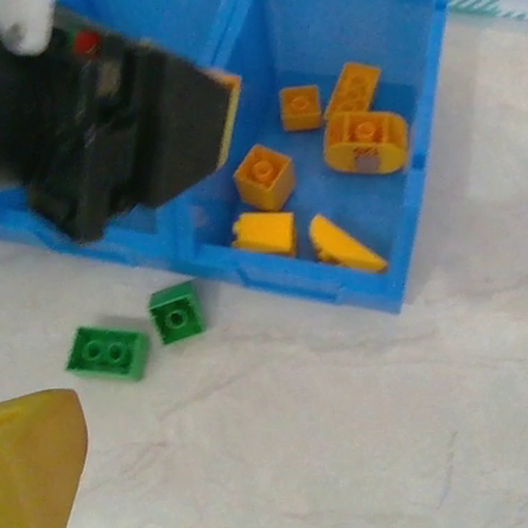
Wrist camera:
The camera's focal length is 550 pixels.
The blue tray @ x=280, y=24 is where the small green brick @ x=106, y=354 has to end up. Which way does it move, left or right?
A: right
B: left
Answer:
A
Would a finger opening of 70 mm be too small for the small green brick @ x=106, y=354?
A: No
B: Yes
Answer:
A
The blue tray @ x=280, y=24 won't move. To reach it, does the small green brick @ x=106, y=354 go up or down in the image?
A: up
B: down
Answer:
A
